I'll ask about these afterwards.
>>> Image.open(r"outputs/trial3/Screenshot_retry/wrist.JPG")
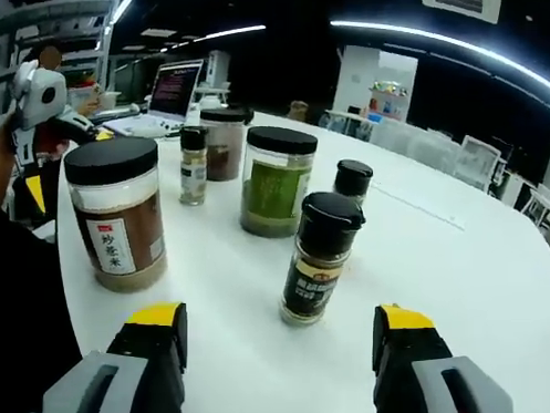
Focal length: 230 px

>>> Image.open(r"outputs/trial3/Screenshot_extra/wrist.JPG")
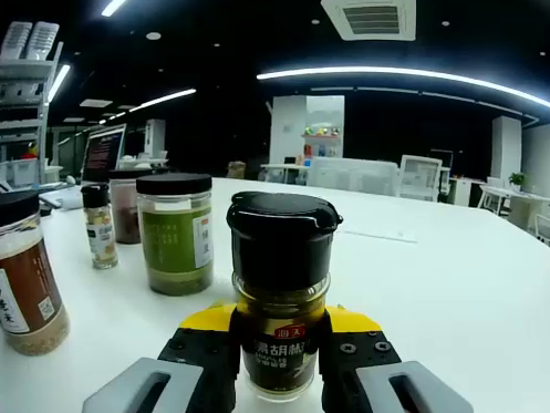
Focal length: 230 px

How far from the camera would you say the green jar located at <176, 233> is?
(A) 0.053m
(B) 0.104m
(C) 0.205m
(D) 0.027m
(C)
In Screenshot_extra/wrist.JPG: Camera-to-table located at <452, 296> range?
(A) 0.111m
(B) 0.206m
(B)
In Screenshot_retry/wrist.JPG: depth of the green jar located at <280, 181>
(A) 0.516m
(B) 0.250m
(B)
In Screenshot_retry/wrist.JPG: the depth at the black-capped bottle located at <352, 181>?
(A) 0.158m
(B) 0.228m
(B)
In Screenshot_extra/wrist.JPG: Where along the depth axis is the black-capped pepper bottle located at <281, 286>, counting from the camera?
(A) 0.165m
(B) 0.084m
(B)
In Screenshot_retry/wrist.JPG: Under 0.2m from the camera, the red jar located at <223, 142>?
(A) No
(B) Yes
(A)
